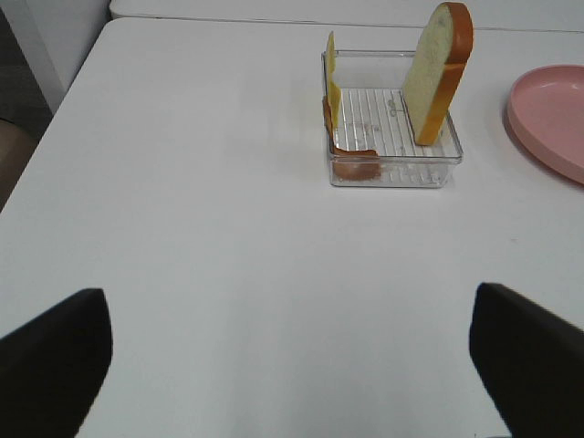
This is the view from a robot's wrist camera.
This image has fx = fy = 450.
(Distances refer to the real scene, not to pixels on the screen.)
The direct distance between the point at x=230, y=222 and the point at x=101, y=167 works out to 0.161 m.
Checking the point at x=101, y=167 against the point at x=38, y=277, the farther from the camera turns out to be the point at x=101, y=167.
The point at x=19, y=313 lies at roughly 0.377 m from the camera.
